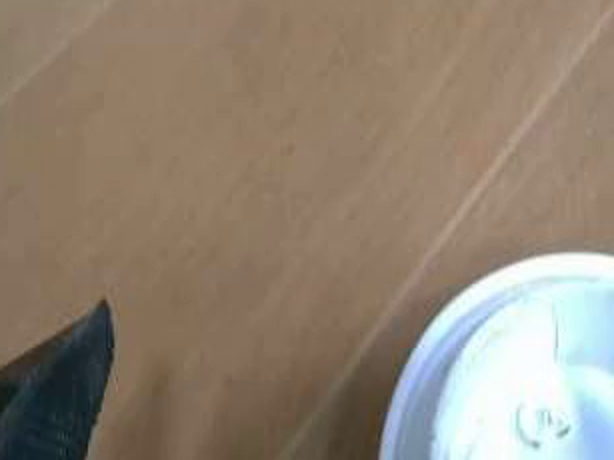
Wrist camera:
1. Determine whether the spot at pixel (x=33, y=445) is positioned at a distance of less than 6.9 centimetres from the camera.
no
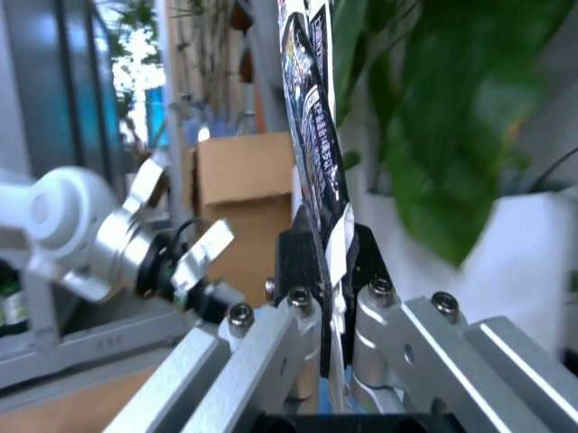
2. Determine whether the spot at pixel (x=21, y=400) is positioned at a distance of less than 50 centimetres from the camera.
no
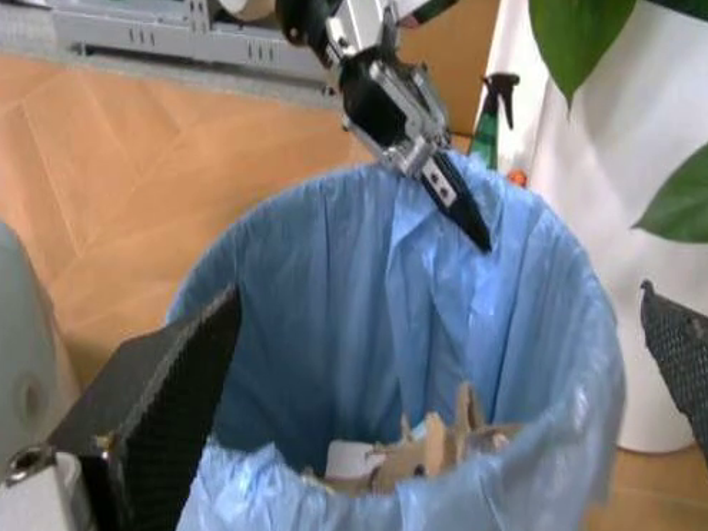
3. Determine whether the spot at pixel (x=175, y=271) is positioned at a distance of less than 140 centimetres from the camera.
yes
